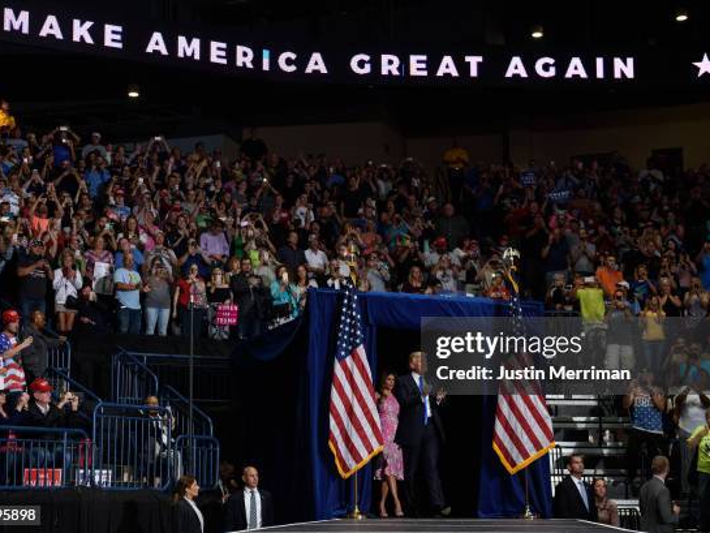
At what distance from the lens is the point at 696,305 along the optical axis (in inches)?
924

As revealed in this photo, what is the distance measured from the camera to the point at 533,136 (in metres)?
36.5

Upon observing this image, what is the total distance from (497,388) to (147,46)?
13.9m

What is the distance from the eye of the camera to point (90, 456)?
1660cm

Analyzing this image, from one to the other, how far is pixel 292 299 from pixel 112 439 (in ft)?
18.5

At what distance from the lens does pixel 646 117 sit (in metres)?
35.9

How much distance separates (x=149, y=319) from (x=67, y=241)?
175 centimetres

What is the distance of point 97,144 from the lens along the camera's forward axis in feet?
85.9

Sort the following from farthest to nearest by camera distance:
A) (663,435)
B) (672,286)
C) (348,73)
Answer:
(348,73) → (672,286) → (663,435)

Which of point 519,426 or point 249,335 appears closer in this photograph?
point 519,426

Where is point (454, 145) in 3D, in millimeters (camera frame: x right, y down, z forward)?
(2511, -3073, 35698)

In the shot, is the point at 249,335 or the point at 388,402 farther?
the point at 249,335

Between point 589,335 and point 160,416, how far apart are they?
693 cm

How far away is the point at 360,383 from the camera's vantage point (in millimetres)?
16797

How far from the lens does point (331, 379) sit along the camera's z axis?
16.9 m

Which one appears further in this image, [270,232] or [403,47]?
[403,47]

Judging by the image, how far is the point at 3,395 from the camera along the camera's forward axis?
16311mm

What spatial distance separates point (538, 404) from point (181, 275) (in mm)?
7042

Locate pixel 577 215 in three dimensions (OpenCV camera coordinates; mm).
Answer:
(4566, -1041, 28863)

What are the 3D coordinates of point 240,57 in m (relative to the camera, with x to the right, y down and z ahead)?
(-2.47, -4.49, 30.29)

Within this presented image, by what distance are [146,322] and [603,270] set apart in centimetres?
833

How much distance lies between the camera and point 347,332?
55.6 ft

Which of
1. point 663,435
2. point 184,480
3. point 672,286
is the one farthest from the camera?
point 672,286
